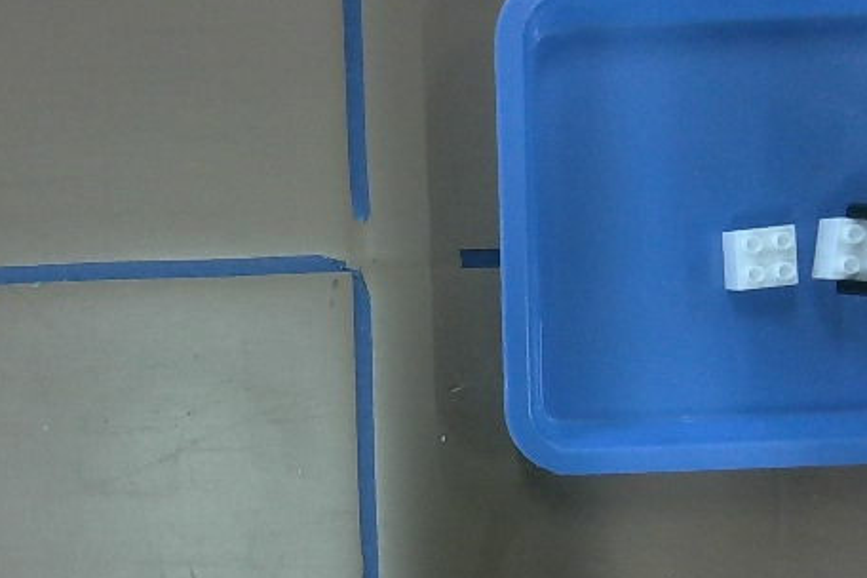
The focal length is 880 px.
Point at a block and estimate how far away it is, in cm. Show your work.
Location: (761, 253)
Edges: (725, 259), (795, 255)
Span in pixels = sqrt((795 - 725)^2 + (259 - 255)^2) = 70 px
Physical span: about 3.6 cm
Depth = focal length * physical span / span in pixels = 880 * 3.6 / 70 = 45.3 cm
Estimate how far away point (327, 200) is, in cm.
49.6
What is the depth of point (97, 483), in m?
0.519
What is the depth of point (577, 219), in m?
0.493
